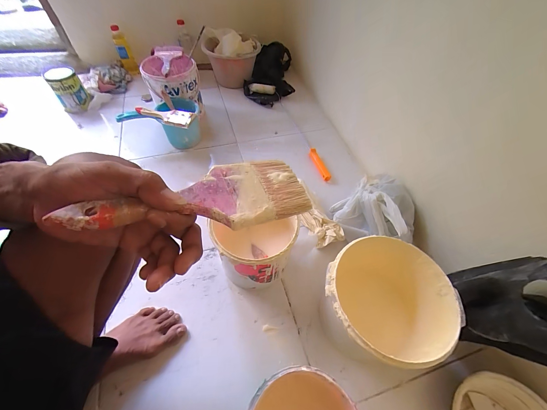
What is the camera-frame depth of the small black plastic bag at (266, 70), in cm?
105.8
